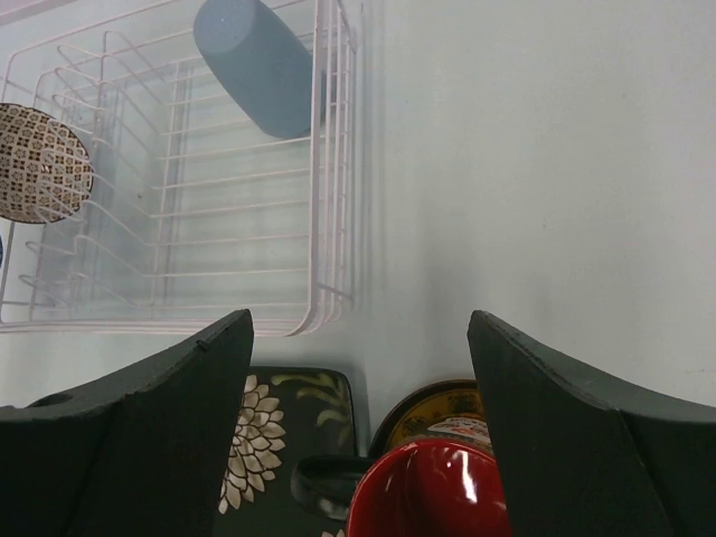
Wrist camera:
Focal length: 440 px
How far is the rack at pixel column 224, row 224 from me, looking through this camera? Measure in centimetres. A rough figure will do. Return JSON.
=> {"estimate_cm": 43}
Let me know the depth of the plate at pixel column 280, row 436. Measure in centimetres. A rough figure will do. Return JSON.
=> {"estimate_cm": 36}
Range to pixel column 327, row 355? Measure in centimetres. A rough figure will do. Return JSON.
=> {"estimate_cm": 37}
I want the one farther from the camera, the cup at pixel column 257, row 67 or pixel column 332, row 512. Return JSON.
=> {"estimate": "cup at pixel column 257, row 67"}
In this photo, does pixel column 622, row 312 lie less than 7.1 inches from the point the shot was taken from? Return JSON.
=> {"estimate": false}
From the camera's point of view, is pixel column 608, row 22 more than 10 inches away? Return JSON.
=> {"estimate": true}
